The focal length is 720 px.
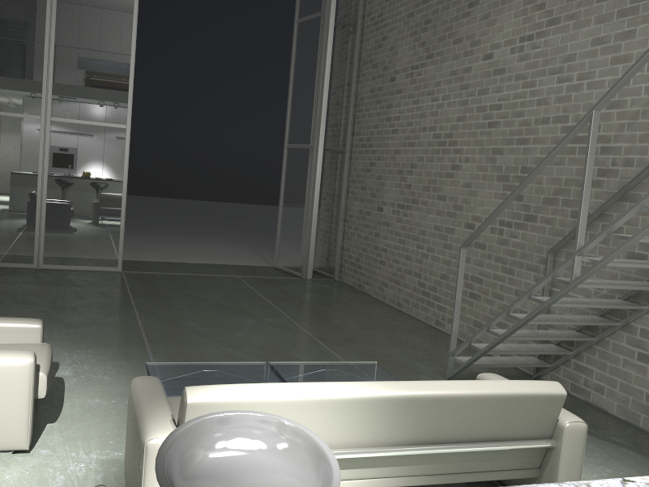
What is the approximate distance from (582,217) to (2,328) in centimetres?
364

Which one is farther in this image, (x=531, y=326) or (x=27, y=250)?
(x=27, y=250)

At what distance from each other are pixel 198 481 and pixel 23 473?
220 centimetres

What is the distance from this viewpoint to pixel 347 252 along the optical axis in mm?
10891

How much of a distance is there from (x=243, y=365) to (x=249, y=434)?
298 cm

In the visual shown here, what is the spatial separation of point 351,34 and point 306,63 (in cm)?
81

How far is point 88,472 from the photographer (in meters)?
3.65

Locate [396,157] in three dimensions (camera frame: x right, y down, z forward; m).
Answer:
(0.94, -1.12, 9.38)

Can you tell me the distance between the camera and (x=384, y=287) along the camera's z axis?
9.53 metres

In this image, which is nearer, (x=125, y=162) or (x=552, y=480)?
(x=552, y=480)

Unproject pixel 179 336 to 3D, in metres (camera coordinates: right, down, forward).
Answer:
(-1.34, 0.86, 6.66)

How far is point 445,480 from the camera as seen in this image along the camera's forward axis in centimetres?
338

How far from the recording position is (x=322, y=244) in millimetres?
11523

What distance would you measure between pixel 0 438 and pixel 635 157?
15.0ft

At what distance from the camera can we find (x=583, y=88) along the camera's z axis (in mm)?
5889

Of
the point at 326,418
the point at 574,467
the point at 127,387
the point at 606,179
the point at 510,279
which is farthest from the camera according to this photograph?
the point at 510,279

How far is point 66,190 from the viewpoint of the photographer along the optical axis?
385 inches

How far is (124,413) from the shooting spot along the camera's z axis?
4534 millimetres

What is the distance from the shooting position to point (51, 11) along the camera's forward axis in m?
9.47

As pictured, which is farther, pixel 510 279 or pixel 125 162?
pixel 125 162

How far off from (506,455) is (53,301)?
5.70 meters

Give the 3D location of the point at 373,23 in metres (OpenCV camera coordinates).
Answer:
(0.72, -3.19, 10.40)

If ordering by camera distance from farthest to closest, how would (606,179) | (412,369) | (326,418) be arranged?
(412,369) → (606,179) → (326,418)
